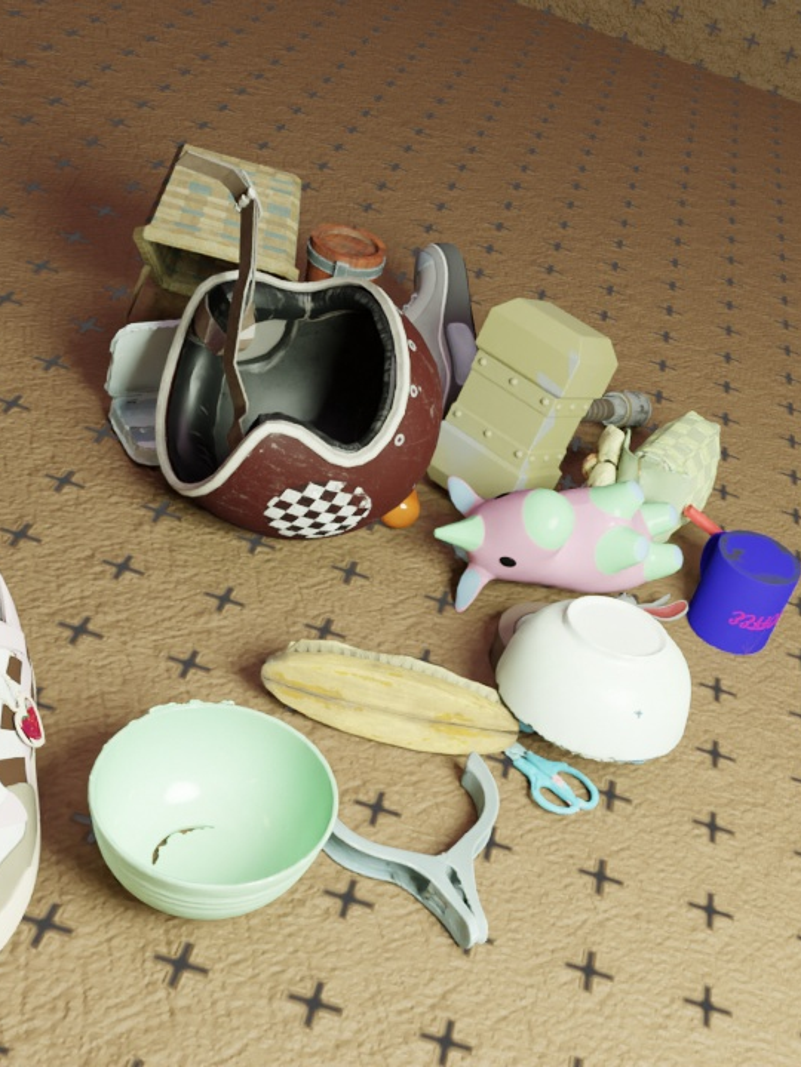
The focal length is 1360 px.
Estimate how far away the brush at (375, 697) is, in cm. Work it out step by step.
Edges: (262, 666), (520, 731)
Physical size across the line of sight ≈ 19.8 cm
Apparent size = √((520 - 262)² + (731 - 666)²) = 266 px
Depth = focal length × physical size / apparent size = 1360 × 19.8 / 266 = 101.2 cm
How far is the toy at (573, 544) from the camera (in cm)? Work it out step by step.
Edges: (434, 533), (682, 522)
Physical size across the line of sight ≈ 21.9 cm
Apparent size = √((682 - 434)² + (533 - 522)²) = 248 px
Depth = focal length × physical size / apparent size = 1360 × 21.9 / 248 = 120.1 cm
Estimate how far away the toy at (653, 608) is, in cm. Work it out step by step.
Edges: (617, 593), (685, 615)
Physical size across the line of sight ≈ 6.3 cm
Apparent size = √((685 - 617)² + (615 - 593)²) = 71 px
Depth = focal length × physical size / apparent size = 1360 × 6.3 / 71 = 120.7 cm
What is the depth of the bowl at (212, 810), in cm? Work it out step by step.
Edges: (88, 808), (337, 808)
Physical size across the line of sight ≈ 15.6 cm
Apparent size = 337 - 88 = 249 px
Depth = focal length × physical size / apparent size = 1360 × 15.6 / 249 = 85.2 cm
